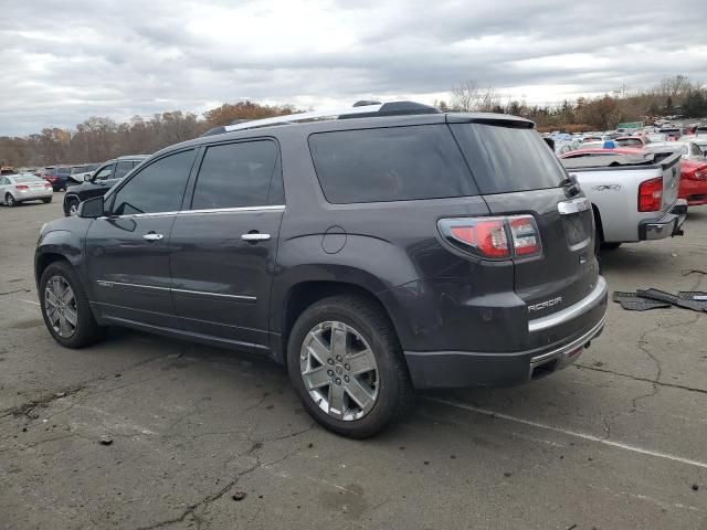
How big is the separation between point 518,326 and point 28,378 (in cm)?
387

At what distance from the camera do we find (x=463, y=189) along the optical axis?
3.09 meters

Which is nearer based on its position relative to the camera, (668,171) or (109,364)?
(109,364)

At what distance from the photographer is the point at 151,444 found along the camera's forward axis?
3.54 m

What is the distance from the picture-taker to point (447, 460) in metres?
3.24

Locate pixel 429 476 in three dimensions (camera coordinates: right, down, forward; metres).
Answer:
(0.40, 1.11, 3.10)

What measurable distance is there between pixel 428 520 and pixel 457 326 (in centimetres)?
94

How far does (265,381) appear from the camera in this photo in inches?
176

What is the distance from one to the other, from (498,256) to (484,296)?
213 millimetres

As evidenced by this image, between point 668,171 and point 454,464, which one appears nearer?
point 454,464

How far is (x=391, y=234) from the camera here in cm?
315

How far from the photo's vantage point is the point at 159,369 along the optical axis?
480cm

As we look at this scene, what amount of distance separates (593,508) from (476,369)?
82 cm

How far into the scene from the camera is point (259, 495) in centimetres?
298

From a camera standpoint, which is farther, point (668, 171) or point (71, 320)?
point (668, 171)

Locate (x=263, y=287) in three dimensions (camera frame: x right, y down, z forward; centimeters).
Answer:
(-57, 14, 371)

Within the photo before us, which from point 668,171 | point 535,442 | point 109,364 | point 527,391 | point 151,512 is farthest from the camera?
point 668,171

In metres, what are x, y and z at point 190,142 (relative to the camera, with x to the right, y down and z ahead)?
(-1.22, -0.91, 4.40)

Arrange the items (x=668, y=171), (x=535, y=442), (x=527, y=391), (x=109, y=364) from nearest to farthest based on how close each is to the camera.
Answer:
(x=535, y=442)
(x=527, y=391)
(x=109, y=364)
(x=668, y=171)

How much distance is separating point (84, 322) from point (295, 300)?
252 centimetres

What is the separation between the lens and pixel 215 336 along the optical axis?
415cm

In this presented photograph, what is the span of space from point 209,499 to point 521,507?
1529 millimetres

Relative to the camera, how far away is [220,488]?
3.04 metres
